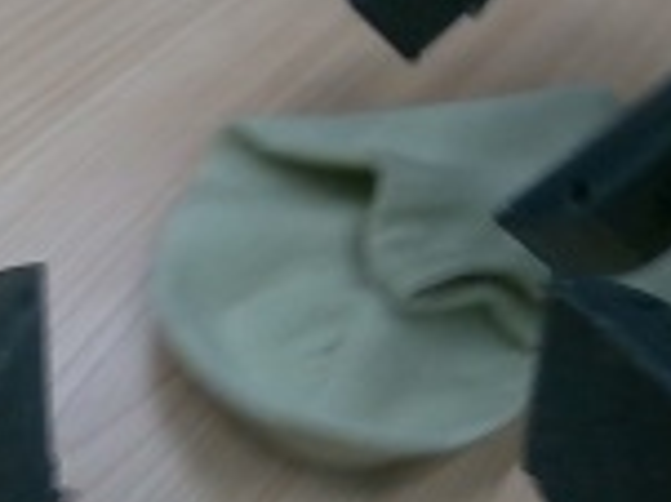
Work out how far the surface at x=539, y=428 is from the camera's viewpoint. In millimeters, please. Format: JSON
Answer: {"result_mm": 103}
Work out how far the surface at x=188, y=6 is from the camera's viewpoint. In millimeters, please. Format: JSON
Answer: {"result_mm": 251}
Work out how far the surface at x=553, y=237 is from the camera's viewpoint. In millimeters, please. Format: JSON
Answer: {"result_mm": 146}
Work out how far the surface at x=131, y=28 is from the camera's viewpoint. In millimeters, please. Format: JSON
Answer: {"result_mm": 240}
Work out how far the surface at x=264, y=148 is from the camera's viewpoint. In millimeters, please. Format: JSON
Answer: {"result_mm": 204}
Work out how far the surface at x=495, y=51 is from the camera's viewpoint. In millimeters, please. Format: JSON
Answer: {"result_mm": 260}
